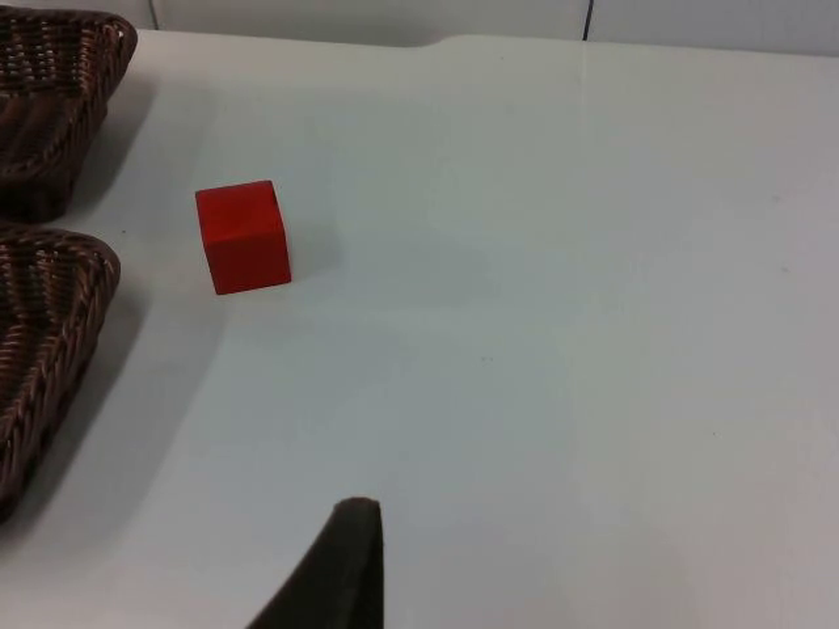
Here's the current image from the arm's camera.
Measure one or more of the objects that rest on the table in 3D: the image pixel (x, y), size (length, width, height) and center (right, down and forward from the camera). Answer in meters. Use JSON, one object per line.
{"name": "red cube", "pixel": [241, 226], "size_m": [0.049, 0.047, 0.047], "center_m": [-0.111, -0.047, 0.516]}

